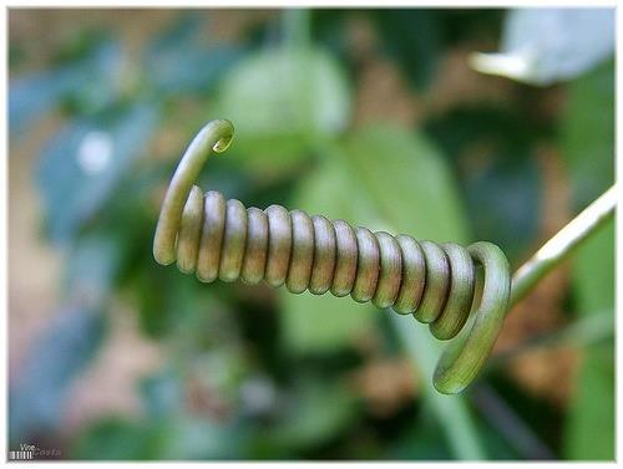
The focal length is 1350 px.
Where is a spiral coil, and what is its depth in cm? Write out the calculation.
Position in the image: (335, 261)
Edges: (163, 202), (502, 319)
Size in the image = √((502 − 163)² + (319 − 202)²) = 359 px
Actual size ≈ 2.4 cm
Depth = focal length × actual size ÷ size in the image = 1350 × 2.4 ÷ 359 = 9.0 cm
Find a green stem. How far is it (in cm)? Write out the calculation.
Position in the image: (439, 401)
Edges: (394, 312), (475, 459)
Size in the image = √((475 − 394)² + (459 − 312)²) = 168 px
Actual size ≈ 1.8 cm
Depth = focal length × actual size ÷ size in the image = 1350 × 1.8 ÷ 168 = 14.5 cm
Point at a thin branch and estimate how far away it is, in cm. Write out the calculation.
Position in the image: (562, 244)
Edges: (511, 294), (616, 188)
Size in the image = √((616 − 511)² + (294 − 188)²) = 149 px
Actual size ≈ 1.2 cm
Depth = focal length × actual size ÷ size in the image = 1350 × 1.2 ÷ 149 = 10.9 cm
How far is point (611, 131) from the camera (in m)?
0.161
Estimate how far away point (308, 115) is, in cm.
18.2
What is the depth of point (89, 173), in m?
0.190
